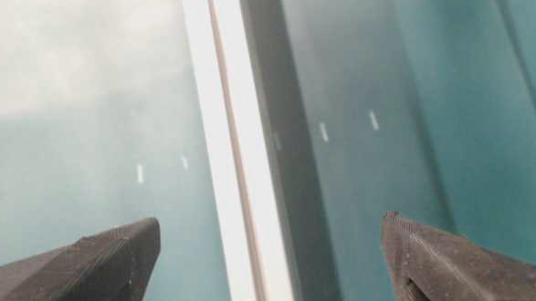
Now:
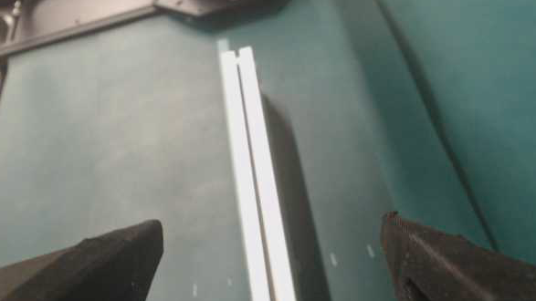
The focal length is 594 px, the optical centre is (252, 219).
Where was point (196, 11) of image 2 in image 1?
out of view
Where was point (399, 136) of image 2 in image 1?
out of view
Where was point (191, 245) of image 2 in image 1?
[130, 108]
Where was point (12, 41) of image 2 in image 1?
out of view
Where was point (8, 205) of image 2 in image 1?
out of view
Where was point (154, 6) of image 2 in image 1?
out of view
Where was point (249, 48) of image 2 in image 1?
out of view
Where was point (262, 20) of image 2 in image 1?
out of view
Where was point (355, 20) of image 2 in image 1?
out of view
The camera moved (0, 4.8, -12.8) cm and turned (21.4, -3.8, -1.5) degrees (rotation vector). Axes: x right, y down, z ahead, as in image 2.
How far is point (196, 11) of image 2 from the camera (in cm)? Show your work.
Same point in image 1: out of view, so can't triangulate
Depth: about 72.1 cm
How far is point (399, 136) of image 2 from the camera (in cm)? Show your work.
Same point in image 1: out of view, so can't triangulate
Depth: about 52.8 cm
